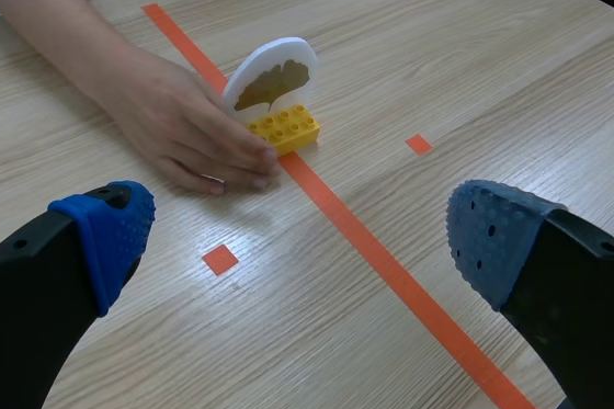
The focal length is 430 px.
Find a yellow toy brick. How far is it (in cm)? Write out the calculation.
Pixel: (291, 129)
Edge pixels: (278, 113), (293, 150)
Span in the image = √((293 − 278)² + (150 − 113)²) = 40 px
Real span ≈ 3.5 cm
Distance = focal length × real span ÷ span in the image = 430 × 3.5 ÷ 40 = 37.6 cm
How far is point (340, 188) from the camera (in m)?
0.369
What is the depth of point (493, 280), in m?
0.096
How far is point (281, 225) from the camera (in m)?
0.343
